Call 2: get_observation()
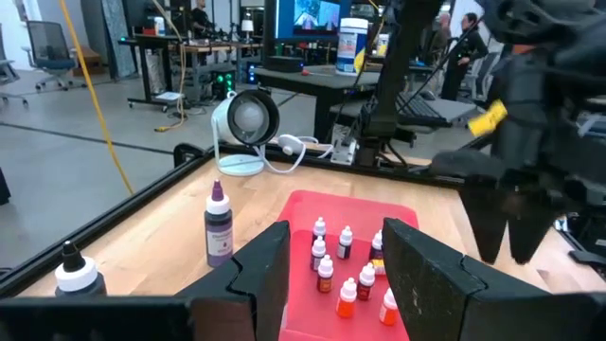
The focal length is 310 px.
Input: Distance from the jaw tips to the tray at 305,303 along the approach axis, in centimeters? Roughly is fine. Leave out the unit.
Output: 19
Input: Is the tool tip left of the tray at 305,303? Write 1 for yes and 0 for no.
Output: 0
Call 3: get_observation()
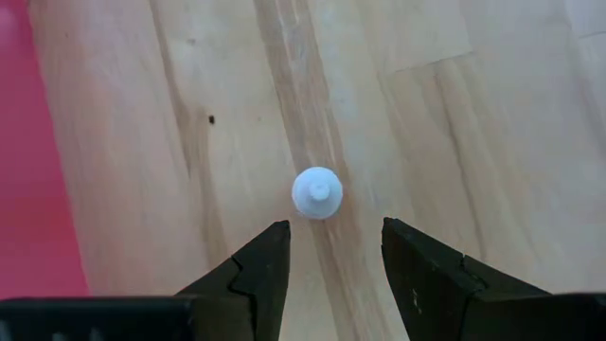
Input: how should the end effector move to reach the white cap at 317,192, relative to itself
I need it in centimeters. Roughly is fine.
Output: left 1, up 0, forward 2
